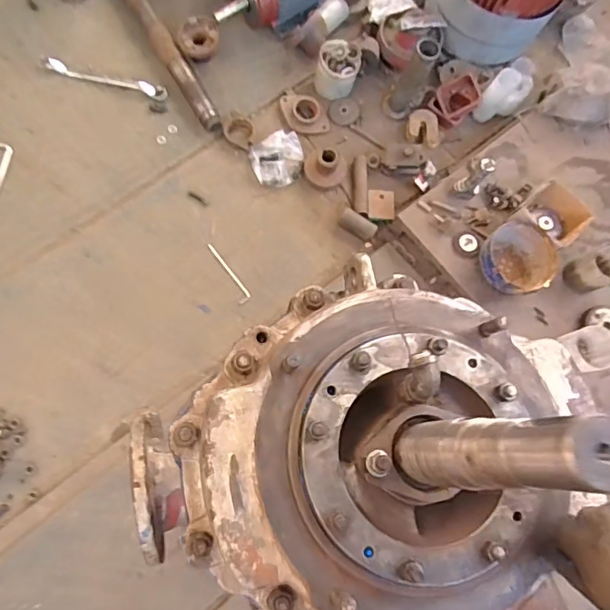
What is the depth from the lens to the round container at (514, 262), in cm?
127.3
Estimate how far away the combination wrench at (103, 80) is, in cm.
148.4
